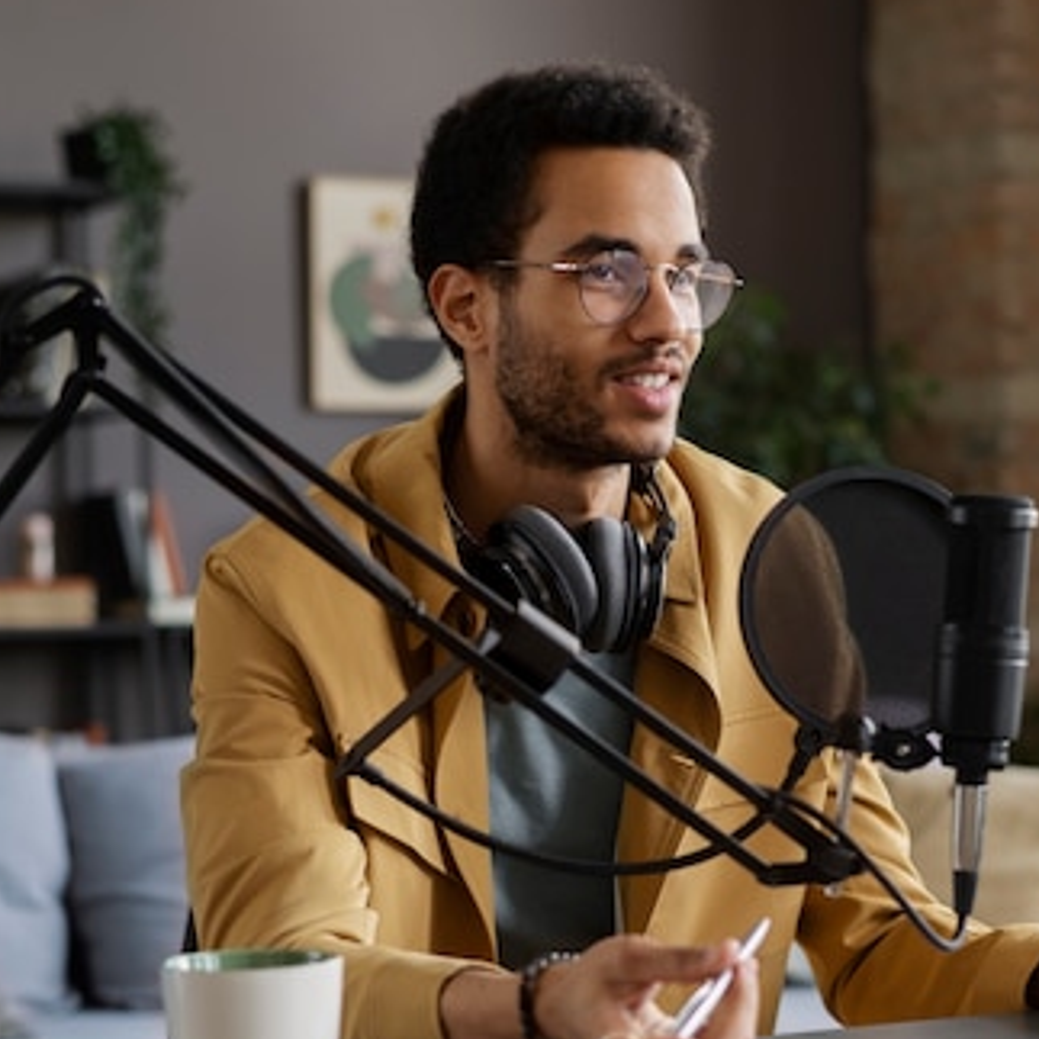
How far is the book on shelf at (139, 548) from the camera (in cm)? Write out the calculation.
Endpoints: (112, 488), (149, 623)
Real size ≈ 28.8 cm
Apparent size = √((149 − 112)² + (623 − 488)²) = 140 px
Focal length ≈ 2790 px
Depth = focal length × real size / apparent size = 2790 × 28.8 / 140 = 573.9 cm
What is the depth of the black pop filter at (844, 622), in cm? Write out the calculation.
Endpoints: (844, 469), (844, 743)
Real size ≈ 13.2 cm
Apparent size = 743 − 469 = 274 px
Depth = focal length × real size / apparent size = 2790 × 13.2 / 274 = 134.4 cm
